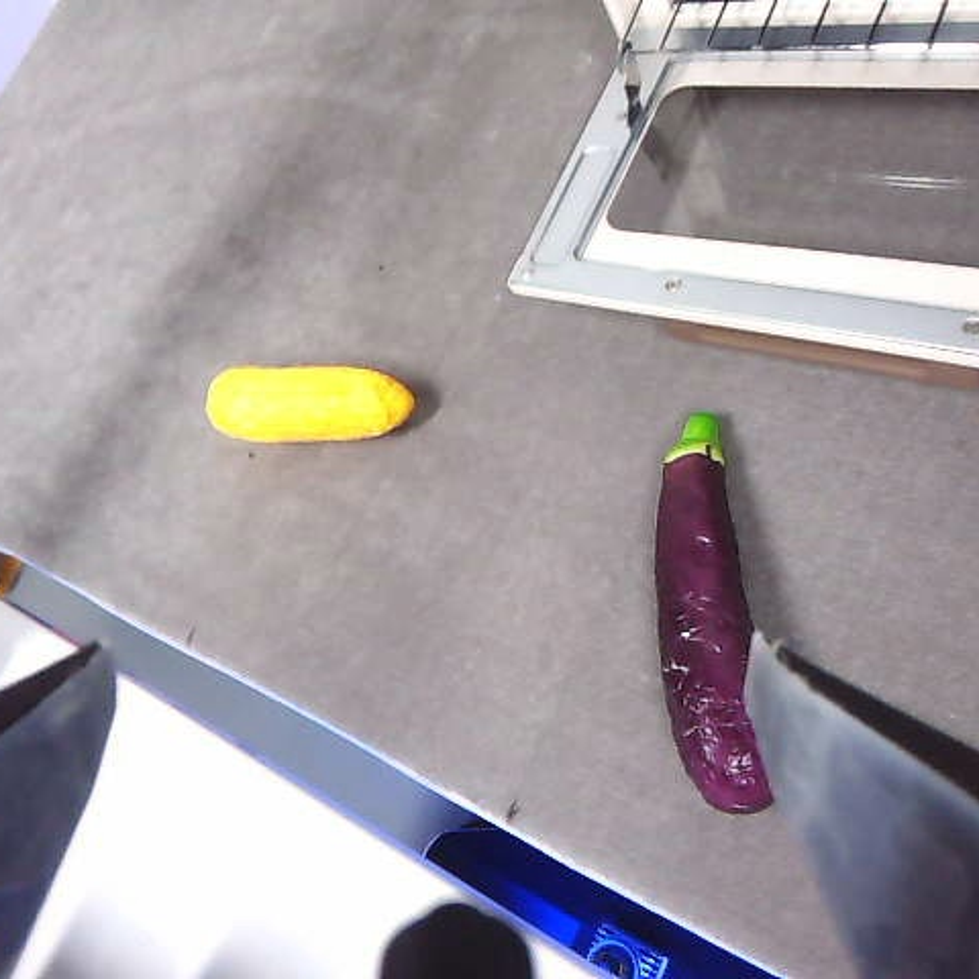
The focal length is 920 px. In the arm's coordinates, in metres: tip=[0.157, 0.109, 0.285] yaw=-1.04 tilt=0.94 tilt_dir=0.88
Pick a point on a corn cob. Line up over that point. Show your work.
Corn cob: pixel (311, 400)
Where the gripper would land: (751, 886)
Error right in the image ≈ -0.186 m
Error up in the image ≈ 0.239 m
Image right, in the arm's axes = (cos(yaw), sin(yaw)) = (cos(-1.04), sin(-1.04)) = (0.506, -0.862)
Image up, in the arm's axes = (-sin(yaw), cos(yaw)) = (0.862, 0.506)
Move = error right · image right + error up · image up = -0.186 · (0.506, -0.862) + 0.239 · (0.862, 0.506) = (0.112, 0.281) m
Goal = tip + move = (0.157, 0.109) + (0.112, 0.281) = (0.269, 0.390) m
Distance to move = √(0.112² + 0.281²) = 0.302 m
Lined up before moving (within 0.02 m)? 0.302 ≥ 0.02, so no
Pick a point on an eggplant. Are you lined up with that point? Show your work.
Eggplant: pixel (708, 614)
Where the gripper would land: (751, 886)
Error right in the image ≈ 0.004 m
Error up in the image ≈ 0.092 m
Image right, in the arm's axes = (cos(yaw), sin(yaw)) = (cos(-1.04), sin(-1.04)) = (0.506, -0.862)
Image up, in the arm's axes = (-sin(yaw), cos(yaw)) = (0.862, 0.506)
Move = error right · image right + error up · image up = 0.004 · (0.506, -0.862) + 0.092 · (0.862, 0.506) = (0.081, 0.043) m
Goal = tip + move = (0.157, 0.109) + (0.081, 0.043) = (0.238, 0.152) m
Distance to move = √(0.081² + 0.043²) = 0.092 m
Lined up (within 0.02 m)? 0.092 ≥ 0.02, so no
